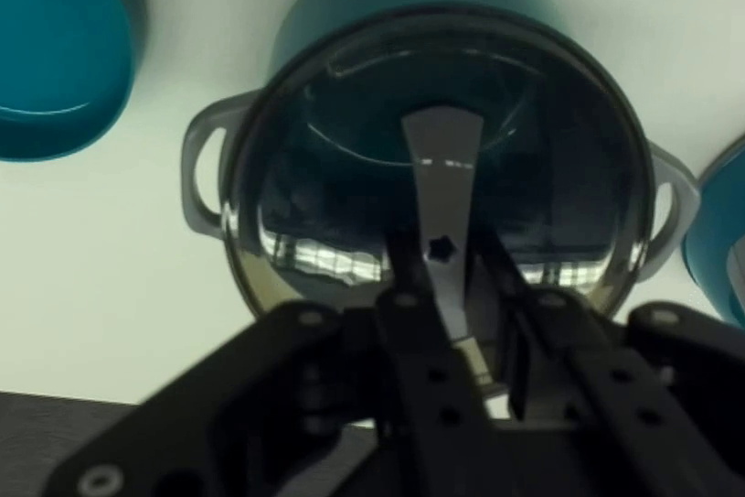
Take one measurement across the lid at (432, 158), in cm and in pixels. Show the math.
True span ≈ 10.5 cm
Edge pixels: (228, 158), (648, 160)
Span in pixels = √((648 − 228)² + (160 − 158)²) = 420 px
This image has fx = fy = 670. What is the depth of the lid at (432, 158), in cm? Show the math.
Depth = focal length × true span / span in pixels = 670 × 10.5 / 420 = 16.8 cm
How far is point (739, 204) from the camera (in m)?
0.268
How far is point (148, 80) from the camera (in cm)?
27.0
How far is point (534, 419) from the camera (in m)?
0.122
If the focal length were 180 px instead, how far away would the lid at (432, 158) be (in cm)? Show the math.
Depth = focal length × true span / span in pixels = 180 × 10.5 / 420 = 4.5 cm
